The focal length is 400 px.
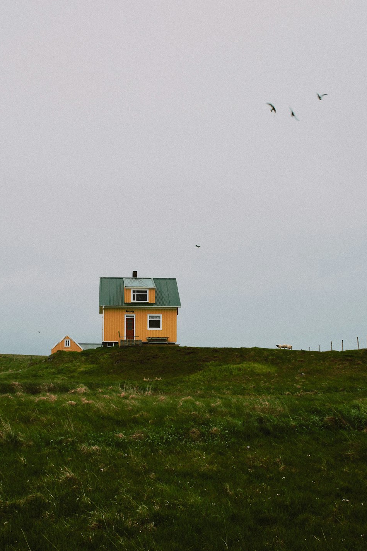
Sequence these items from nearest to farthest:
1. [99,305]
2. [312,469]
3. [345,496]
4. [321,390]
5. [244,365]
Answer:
[345,496], [312,469], [321,390], [244,365], [99,305]

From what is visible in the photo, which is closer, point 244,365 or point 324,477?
point 324,477

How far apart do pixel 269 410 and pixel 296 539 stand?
8453mm

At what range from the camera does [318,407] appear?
49.6ft

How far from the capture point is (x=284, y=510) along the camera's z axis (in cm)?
747

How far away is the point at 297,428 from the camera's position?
13.1 meters

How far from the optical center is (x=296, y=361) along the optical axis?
1400 inches

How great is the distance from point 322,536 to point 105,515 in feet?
12.2

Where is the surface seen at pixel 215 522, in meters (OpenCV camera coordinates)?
(0.56, 4.48, 6.73)

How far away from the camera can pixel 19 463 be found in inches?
358

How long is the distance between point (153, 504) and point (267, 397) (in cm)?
1133

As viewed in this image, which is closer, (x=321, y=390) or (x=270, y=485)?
(x=270, y=485)

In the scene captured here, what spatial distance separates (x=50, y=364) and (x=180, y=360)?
519 inches

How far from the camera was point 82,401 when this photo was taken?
16.2m

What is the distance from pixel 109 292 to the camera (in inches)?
2028

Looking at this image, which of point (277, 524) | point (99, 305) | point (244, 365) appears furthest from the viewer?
point (99, 305)

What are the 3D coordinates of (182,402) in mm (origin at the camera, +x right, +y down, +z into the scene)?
(-85, 5549, 16432)

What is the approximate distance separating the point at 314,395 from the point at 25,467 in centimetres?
1522

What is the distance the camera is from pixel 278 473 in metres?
9.50

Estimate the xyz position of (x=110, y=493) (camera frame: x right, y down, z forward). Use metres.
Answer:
(-1.55, 4.64, 7.76)

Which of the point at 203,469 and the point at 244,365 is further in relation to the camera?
the point at 244,365

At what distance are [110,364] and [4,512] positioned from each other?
3031 cm

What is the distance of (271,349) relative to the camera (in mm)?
40828
